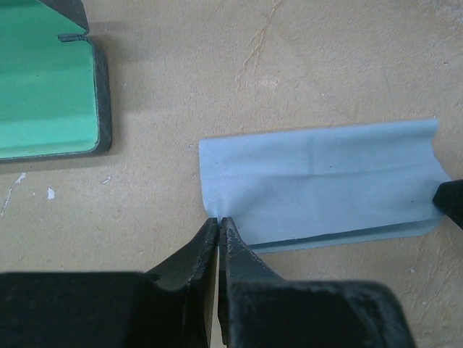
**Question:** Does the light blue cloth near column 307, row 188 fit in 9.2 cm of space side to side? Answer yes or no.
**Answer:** Yes.

